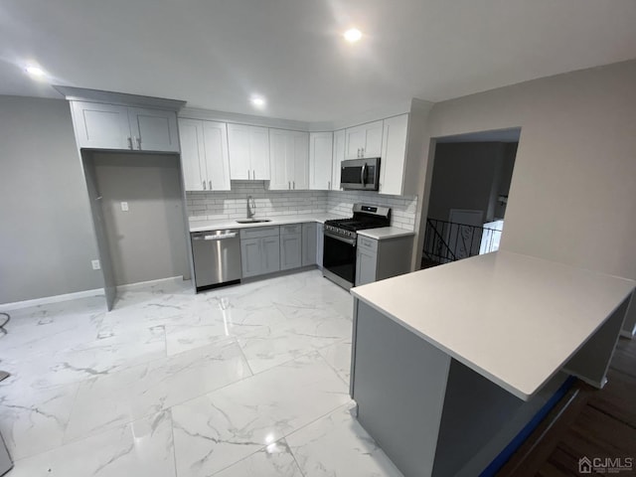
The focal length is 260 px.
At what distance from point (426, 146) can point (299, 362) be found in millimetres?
2848

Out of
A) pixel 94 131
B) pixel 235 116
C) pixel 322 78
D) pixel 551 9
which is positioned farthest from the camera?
pixel 235 116

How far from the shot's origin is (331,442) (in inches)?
63.3

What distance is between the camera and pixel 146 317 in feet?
9.80

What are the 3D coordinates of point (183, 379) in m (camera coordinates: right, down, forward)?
(-1.09, 1.13, 2.08)

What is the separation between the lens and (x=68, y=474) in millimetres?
1418

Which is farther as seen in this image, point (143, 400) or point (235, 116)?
point (235, 116)

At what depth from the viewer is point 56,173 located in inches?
121

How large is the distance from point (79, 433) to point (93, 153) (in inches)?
119

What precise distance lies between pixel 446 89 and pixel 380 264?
198cm

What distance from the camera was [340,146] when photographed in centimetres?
399

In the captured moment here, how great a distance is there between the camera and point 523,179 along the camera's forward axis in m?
2.40

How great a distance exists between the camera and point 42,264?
319 centimetres

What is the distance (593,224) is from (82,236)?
5367 millimetres

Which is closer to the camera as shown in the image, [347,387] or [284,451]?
[284,451]

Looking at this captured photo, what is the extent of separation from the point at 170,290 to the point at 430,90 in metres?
4.07

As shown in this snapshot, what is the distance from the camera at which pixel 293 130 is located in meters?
4.11

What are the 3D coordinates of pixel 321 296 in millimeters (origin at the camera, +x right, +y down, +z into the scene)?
(48, 797, 3537)

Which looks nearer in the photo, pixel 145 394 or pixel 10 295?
pixel 145 394

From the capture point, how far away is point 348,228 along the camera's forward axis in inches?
139

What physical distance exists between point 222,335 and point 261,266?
4.53 feet

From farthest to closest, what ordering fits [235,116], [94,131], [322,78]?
1. [235,116]
2. [94,131]
3. [322,78]

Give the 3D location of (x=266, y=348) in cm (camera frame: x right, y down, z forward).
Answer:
(-49, 105, 246)
